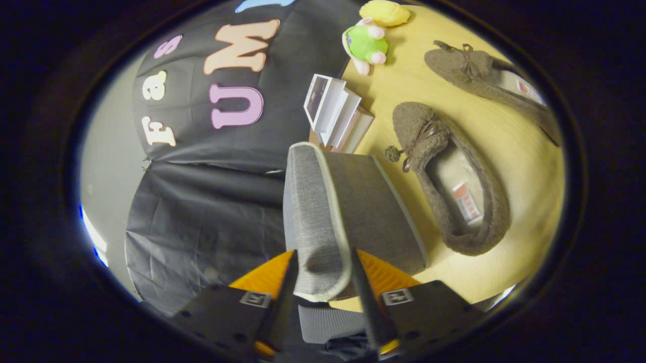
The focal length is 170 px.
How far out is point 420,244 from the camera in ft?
0.65

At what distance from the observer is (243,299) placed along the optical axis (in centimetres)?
5.5

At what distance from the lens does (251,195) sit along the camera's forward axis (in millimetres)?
929

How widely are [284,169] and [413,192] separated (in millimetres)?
972

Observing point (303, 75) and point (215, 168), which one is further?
point (215, 168)

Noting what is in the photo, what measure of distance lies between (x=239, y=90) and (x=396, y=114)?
81.9cm

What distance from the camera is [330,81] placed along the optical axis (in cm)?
32.8

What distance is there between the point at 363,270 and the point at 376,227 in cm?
11.2

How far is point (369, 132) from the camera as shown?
0.38m

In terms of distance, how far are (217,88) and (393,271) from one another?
101.0cm

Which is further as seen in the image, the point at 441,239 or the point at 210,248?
the point at 210,248

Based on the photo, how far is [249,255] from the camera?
0.67 meters

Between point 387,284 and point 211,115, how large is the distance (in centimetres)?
106.9

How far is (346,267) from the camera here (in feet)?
0.40

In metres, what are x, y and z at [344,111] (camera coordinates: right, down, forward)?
(0.050, -0.190, 0.360)

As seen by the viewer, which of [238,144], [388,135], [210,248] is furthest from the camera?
[238,144]

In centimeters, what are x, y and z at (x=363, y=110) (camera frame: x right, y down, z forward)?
(9.7, -19.7, 36.0)

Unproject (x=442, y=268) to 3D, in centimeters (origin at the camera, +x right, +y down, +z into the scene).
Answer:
(16.4, 13.6, 15.3)

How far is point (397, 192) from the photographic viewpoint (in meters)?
0.27

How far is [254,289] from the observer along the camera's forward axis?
0.07 metres

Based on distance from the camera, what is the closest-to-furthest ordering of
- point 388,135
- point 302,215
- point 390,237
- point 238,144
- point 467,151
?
point 467,151
point 302,215
point 390,237
point 388,135
point 238,144

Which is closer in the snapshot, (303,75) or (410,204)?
(410,204)

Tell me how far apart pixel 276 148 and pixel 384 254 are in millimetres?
954
